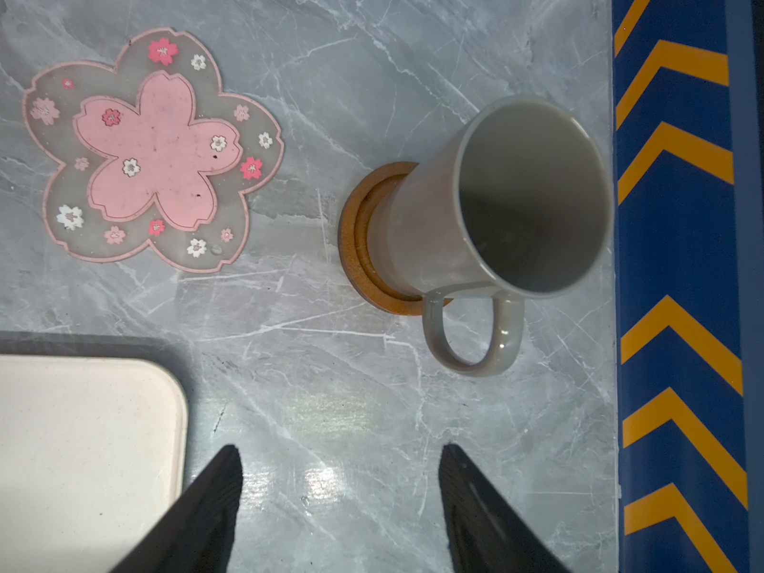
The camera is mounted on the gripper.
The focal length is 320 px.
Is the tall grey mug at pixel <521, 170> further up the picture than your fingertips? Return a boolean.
True
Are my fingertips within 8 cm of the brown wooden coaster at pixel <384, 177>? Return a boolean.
False
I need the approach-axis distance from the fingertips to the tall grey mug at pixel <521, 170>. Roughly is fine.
12 cm
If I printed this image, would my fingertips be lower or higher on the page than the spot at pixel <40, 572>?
Higher
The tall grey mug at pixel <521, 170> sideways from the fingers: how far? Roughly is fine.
Right 10 cm
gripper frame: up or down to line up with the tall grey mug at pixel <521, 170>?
Up
